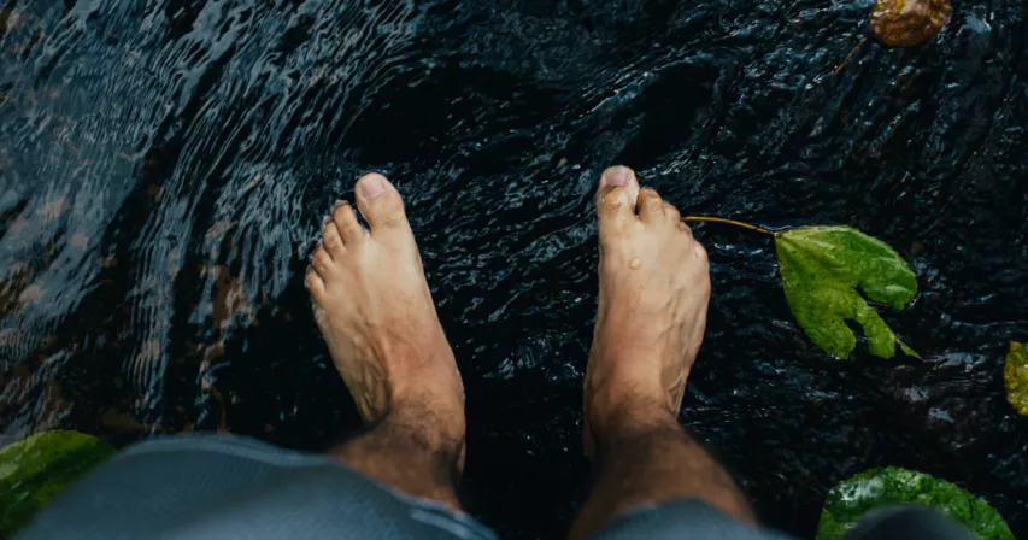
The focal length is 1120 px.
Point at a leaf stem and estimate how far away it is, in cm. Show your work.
Location: (730, 223)
Edge pixels: (683, 217), (780, 233)
Size in the image = √((780 − 683)² + (233 − 217)²) = 98 px
Actual size ≈ 8.5 cm
Depth = focal length × actual size / size in the image = 1120 × 8.5 / 98 = 97.1 cm
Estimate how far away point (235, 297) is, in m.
0.955
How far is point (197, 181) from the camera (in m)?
0.958
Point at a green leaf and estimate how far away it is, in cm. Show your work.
Location: (838, 283)
Edge pixels: (780, 233), (916, 353)
Size in the image = √((916 − 780)² + (353 − 233)²) = 181 px
Actual size ≈ 15.1 cm
Depth = focal length × actual size / size in the image = 1120 × 15.1 / 181 = 93.4 cm
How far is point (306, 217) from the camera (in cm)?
98.1
